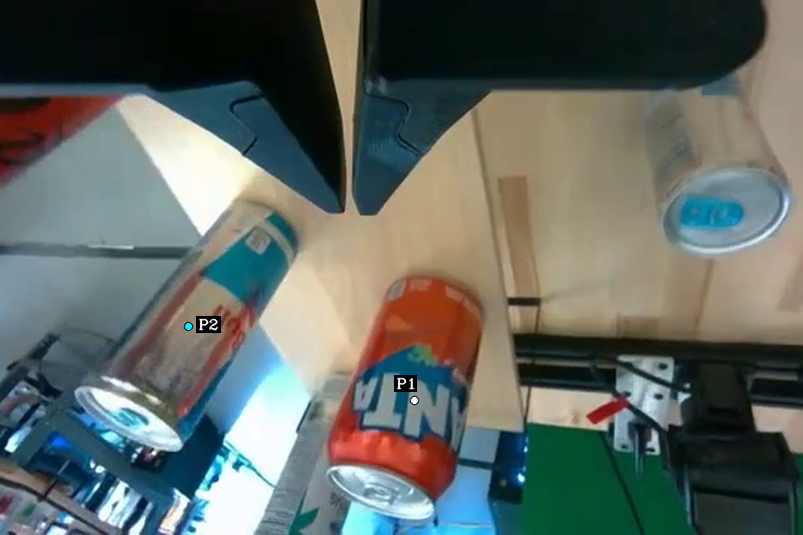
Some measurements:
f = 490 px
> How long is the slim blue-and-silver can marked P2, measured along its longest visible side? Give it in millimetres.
138 mm
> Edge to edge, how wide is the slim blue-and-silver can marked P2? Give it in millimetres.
49 mm
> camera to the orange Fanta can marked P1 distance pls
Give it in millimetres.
229 mm
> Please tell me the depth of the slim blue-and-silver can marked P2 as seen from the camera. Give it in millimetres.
226 mm
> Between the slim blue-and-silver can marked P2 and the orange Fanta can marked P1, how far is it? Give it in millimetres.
112 mm
